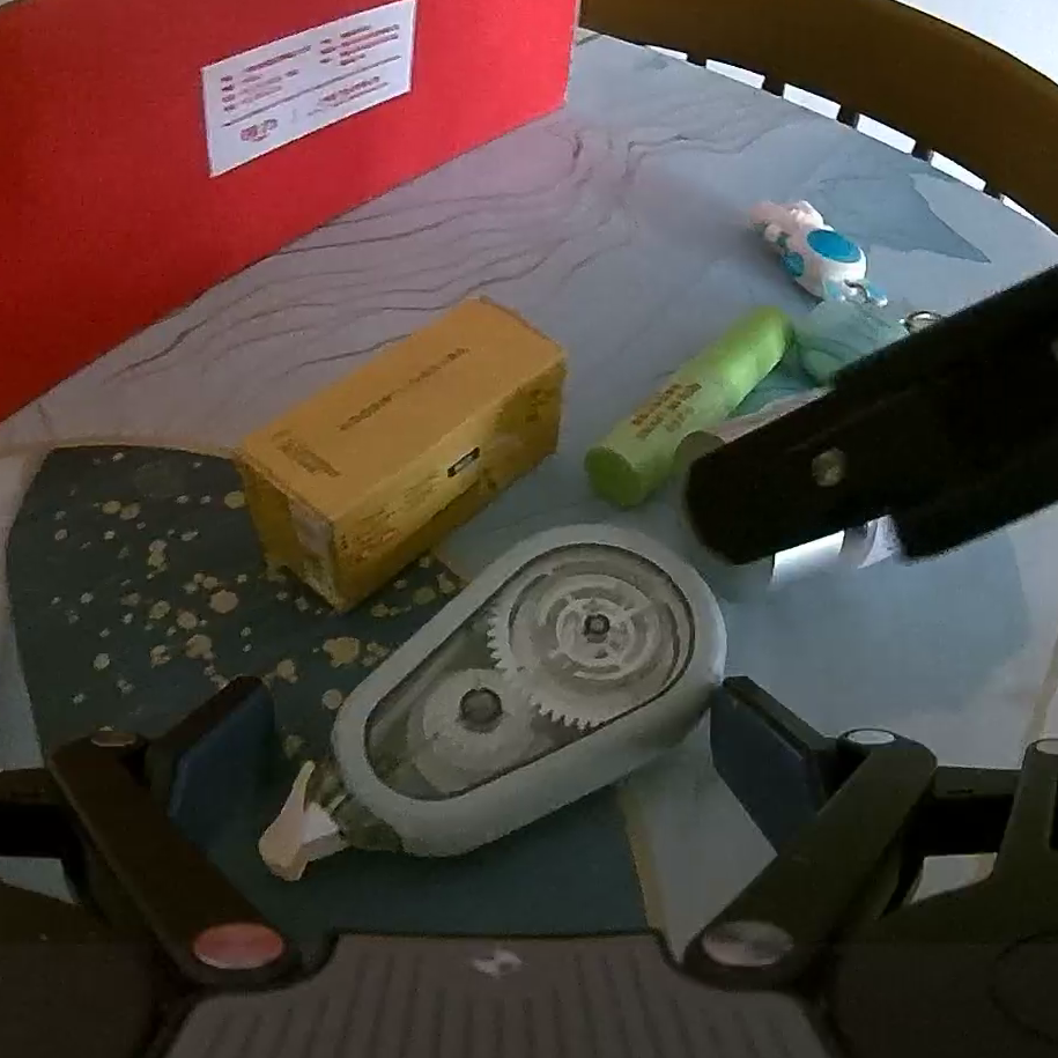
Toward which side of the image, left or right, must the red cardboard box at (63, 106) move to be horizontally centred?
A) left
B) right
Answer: B
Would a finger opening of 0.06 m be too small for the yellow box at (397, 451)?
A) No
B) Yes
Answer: A
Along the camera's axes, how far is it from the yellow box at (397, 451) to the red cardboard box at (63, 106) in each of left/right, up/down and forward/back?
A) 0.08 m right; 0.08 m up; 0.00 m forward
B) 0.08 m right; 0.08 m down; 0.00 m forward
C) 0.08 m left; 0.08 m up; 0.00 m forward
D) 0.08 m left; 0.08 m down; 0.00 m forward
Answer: C
